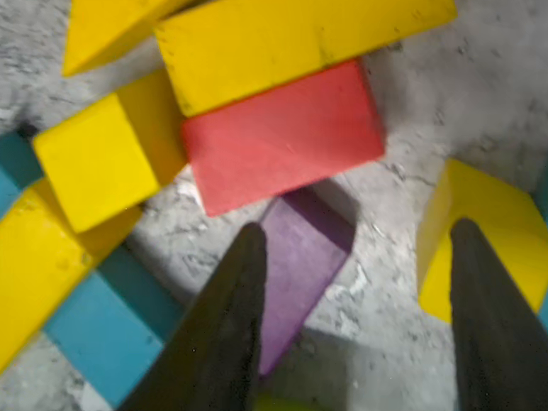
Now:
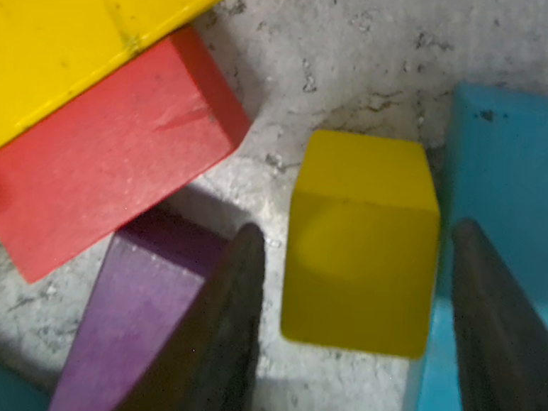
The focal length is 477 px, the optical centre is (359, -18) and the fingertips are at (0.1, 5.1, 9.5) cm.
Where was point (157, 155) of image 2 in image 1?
[324, 144]
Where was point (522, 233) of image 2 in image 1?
out of view
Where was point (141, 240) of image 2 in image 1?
[295, 206]
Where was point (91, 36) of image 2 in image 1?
[297, 46]
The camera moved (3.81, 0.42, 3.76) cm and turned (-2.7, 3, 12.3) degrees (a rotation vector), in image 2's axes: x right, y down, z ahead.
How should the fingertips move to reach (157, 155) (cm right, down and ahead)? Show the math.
In image 1: (324, 144)
Lens distortion: small
Corrected for the turn = (324, 144) rotated by (2.7, -3, -12.3) degrees = (332, 126)
Shift in x = 332 − 157 = 175 px
Pixels from centre = 332 − 359 = -27 px
Depth = (focal length × move right − pixels from centre × move ahead) / shift = (477 × 3.81 − (-27) × 3.76) / 175 = (1817.37 − (-101.52)) / 175 = 1918.89 / 175 = 11.0 cm
Right of the camera ≈ -4.7 cm
Down from the camera ≈ 3.7 cm
Offset = (right, down, depth) − fingertips = (-4.7, 3.7, 11.0) − (0.1, 5.1, 9.5) = (-4.8, -1.4, 1.5) cm
Between the fingers? no
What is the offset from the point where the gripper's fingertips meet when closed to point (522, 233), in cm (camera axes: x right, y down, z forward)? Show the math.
In image 1: out of view, so can't triangulate
Depth ≈ 10.9 cm
Right of the camera ≈ 3.7 cm
Down from the camera ≈ 5.4 cm
Offset = (right, down, depth) − fingertips = (3.7, 5.4, 10.9) − (0.1, 5.1, 9.5) = (3.6, 0.3, 1.4) cm
Between the fingers? maybe
